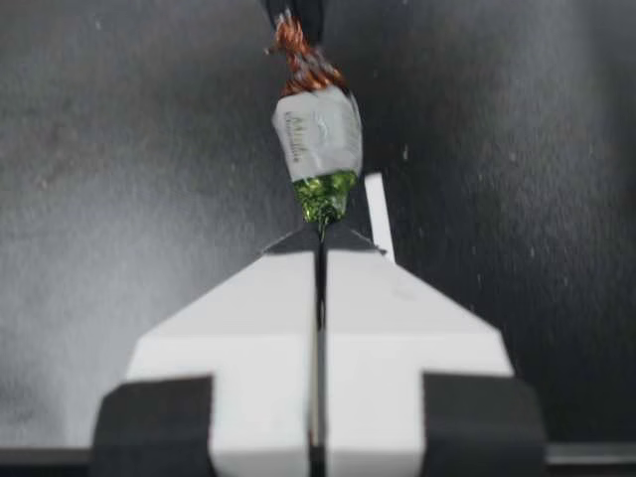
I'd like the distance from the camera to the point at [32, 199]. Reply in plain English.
The distance between the lens and the point at [32, 199] is 377 mm.

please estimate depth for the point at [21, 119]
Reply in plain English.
The image puts the point at [21, 119] at a depth of 396 mm.

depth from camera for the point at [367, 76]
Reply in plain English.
Along the camera's viewing axis, the point at [367, 76] is 360 mm out.

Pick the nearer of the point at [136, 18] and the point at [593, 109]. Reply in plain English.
Of the two, the point at [136, 18] and the point at [593, 109], the one nearest the camera is the point at [593, 109].

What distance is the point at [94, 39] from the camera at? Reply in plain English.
The distance between the lens and the point at [94, 39] is 404 mm.

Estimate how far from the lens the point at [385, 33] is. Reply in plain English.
The camera's distance to the point at [385, 33] comes out to 366 mm.

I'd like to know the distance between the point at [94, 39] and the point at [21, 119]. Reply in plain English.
The estimated distance from the point at [21, 119] to the point at [94, 39] is 69 mm.

